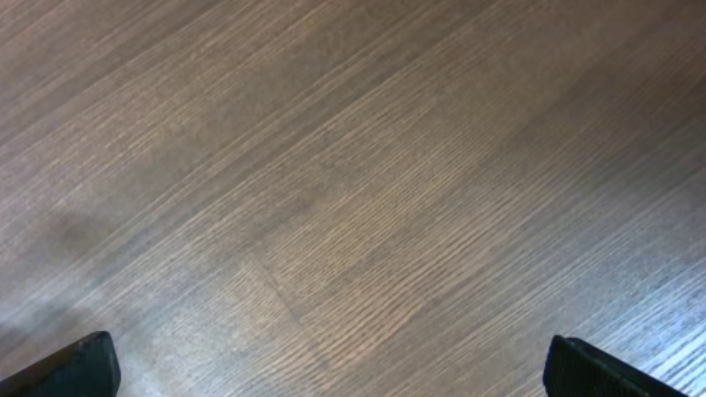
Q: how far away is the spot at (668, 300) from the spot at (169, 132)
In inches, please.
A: It comes to 14.0 inches.
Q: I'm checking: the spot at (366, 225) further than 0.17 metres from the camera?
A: yes
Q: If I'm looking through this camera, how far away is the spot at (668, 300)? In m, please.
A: That's 0.293 metres.
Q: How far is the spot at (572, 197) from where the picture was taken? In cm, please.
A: I'd estimate 30.2 centimetres.
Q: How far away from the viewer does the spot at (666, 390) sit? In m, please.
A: Depth: 0.069 metres.
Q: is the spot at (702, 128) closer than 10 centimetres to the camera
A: no
